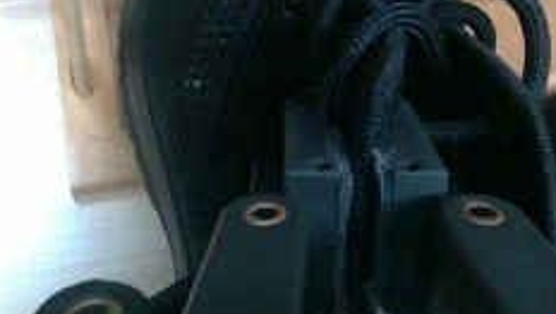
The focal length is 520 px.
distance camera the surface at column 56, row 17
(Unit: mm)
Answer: Approx. 219 millimeters.
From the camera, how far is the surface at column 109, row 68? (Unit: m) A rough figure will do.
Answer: Approx. 0.21 meters.
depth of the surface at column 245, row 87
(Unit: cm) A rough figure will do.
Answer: Approx. 12 centimeters.
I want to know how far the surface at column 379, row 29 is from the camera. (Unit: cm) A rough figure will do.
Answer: Approx. 9 centimeters.
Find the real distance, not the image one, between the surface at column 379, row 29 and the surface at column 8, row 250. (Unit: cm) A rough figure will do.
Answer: Approx. 15 centimeters.
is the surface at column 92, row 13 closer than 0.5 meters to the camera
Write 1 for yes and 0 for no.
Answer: 1
